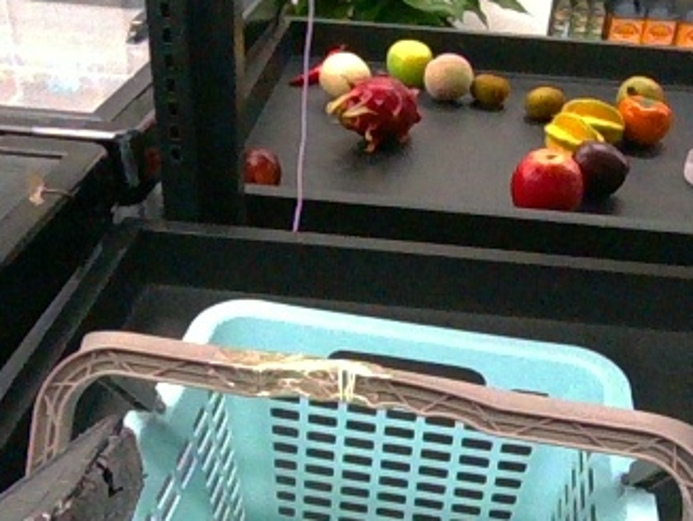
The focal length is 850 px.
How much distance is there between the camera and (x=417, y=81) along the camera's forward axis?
4.970ft

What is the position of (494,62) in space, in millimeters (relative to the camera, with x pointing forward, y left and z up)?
(1628, -291, 387)

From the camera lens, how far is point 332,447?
62.2 centimetres

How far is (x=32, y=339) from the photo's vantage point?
0.75m

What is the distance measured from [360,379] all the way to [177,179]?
0.64 metres

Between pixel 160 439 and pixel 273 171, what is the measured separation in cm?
70.2

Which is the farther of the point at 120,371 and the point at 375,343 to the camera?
the point at 375,343

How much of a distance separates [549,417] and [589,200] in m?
0.92

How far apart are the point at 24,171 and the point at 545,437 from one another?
27.58 inches

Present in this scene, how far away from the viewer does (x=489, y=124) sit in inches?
56.10

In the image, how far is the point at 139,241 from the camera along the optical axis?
0.93 m

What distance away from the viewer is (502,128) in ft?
4.62

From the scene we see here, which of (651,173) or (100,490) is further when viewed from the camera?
(651,173)

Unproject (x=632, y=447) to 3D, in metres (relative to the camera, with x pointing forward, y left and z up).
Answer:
(0.326, -0.114, -0.074)

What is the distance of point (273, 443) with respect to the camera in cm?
62.8

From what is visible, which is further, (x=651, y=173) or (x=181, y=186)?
(x=651, y=173)

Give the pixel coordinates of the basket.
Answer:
[394, 358]

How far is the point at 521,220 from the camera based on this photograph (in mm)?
1003
